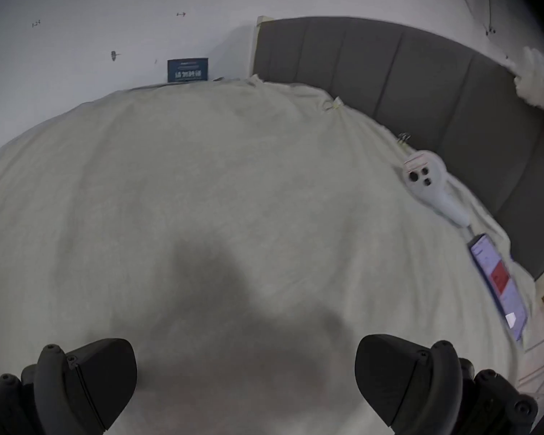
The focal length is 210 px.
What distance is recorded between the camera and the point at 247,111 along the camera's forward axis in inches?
13.11

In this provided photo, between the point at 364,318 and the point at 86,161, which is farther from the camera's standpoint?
the point at 86,161

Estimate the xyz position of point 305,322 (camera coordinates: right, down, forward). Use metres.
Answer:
(0.020, 0.059, 0.105)

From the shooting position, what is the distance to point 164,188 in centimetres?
15.9

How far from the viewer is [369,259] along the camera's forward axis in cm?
14.7

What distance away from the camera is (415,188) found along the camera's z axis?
244mm

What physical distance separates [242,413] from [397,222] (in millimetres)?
206

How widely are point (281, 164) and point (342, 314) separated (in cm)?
15.5

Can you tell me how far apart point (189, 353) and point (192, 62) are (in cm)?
99.5

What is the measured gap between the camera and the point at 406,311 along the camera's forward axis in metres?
0.120

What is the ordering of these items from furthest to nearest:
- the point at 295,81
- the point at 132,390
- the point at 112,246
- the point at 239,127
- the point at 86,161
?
1. the point at 295,81
2. the point at 239,127
3. the point at 86,161
4. the point at 112,246
5. the point at 132,390

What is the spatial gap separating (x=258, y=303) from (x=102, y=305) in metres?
0.094

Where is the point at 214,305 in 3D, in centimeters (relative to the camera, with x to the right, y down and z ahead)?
(-3.1, 4.8, 10.2)

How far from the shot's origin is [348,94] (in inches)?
16.97

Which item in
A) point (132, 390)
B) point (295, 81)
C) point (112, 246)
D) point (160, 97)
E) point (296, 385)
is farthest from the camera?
point (295, 81)

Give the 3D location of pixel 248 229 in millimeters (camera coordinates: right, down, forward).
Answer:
(-17, 8, 144)

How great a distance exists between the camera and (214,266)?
0.119 metres

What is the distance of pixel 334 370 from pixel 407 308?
0.077 metres

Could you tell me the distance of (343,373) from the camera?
87 millimetres

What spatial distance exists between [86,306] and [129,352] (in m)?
0.051

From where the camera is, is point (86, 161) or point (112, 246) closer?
point (112, 246)

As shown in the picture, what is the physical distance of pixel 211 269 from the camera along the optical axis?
11.7cm

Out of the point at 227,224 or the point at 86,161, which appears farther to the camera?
the point at 86,161
